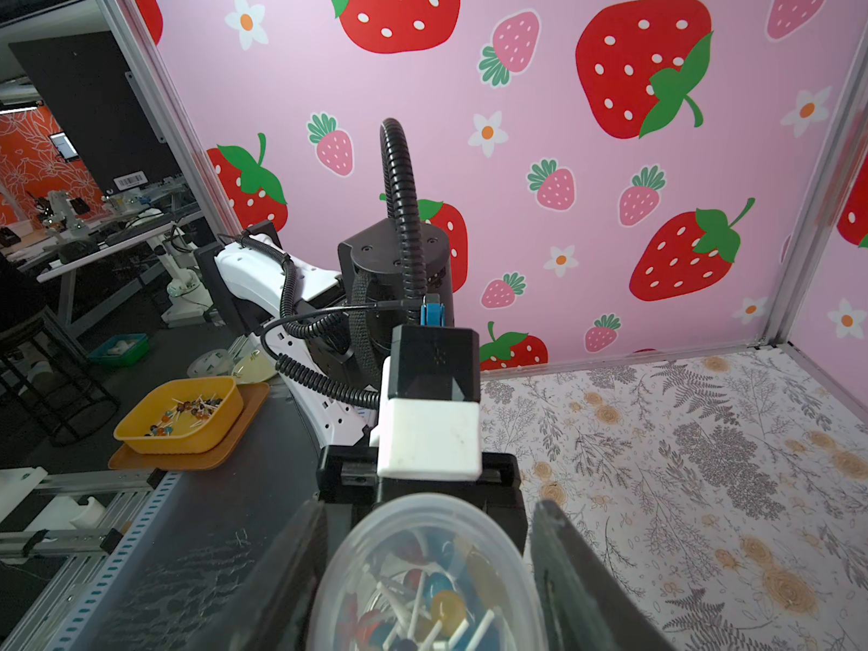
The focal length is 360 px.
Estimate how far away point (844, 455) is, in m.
0.520
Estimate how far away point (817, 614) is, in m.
0.400
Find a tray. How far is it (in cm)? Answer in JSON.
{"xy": [126, 459], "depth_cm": 77.7}
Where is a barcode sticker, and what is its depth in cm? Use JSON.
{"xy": [134, 179], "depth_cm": 71.2}
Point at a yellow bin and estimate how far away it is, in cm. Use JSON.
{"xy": [188, 439], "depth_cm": 72.0}
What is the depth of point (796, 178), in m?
0.597
